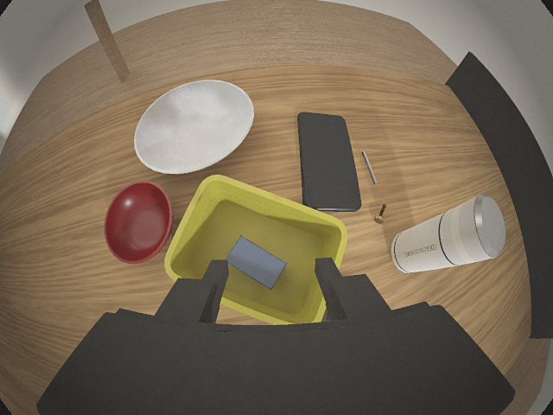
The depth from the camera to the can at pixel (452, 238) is 126 millimetres.
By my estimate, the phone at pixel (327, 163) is 249 millimetres from the camera.
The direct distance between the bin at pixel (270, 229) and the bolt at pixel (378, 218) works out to 128 millimetres.
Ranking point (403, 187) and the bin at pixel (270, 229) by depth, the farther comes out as point (403, 187).
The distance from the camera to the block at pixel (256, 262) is 180 millimetres.
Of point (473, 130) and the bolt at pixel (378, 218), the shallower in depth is the bolt at pixel (378, 218).
